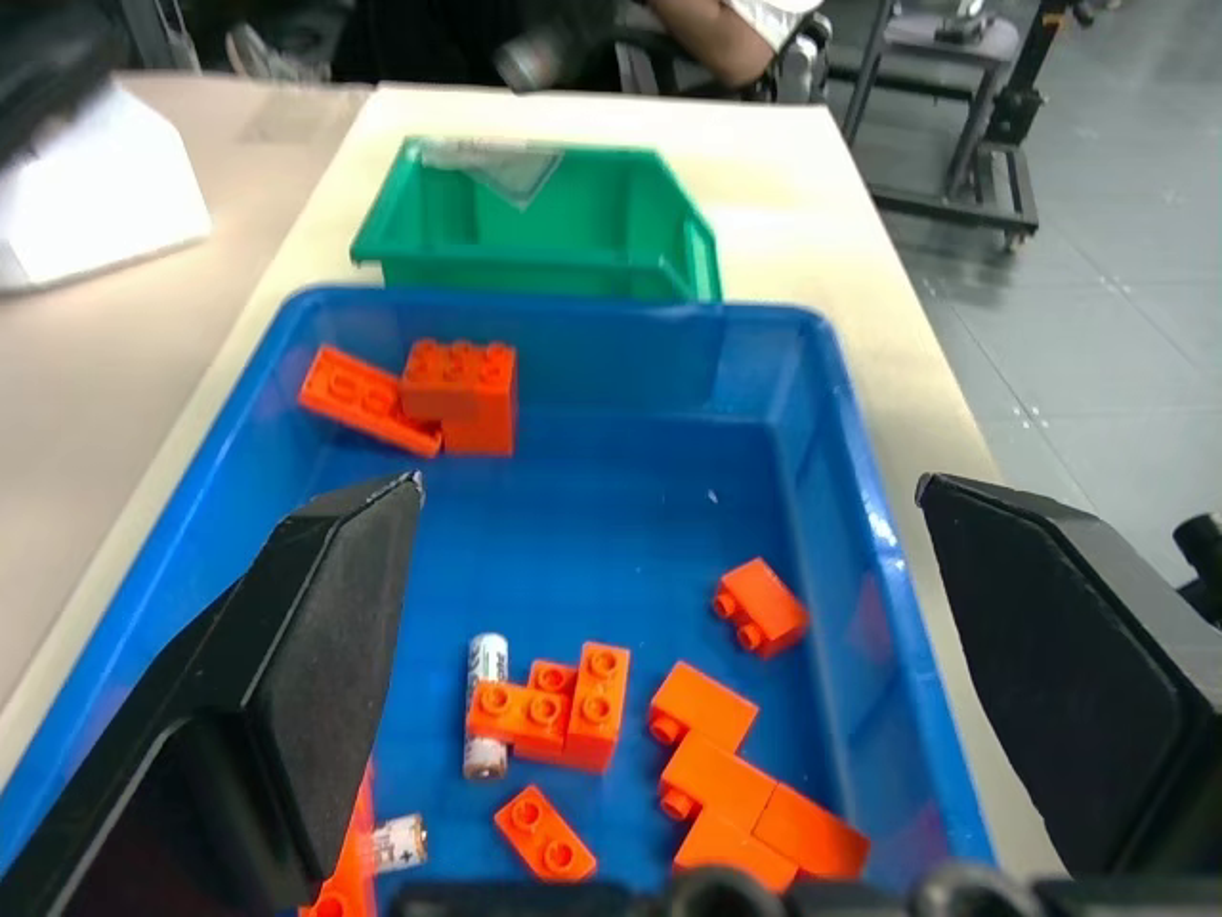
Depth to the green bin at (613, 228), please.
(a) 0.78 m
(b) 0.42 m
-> b
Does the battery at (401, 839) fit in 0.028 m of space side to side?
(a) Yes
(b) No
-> a
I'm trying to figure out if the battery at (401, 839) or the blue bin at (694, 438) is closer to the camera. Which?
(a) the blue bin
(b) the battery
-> b
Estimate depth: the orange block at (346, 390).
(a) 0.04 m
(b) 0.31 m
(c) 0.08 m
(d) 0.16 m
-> b
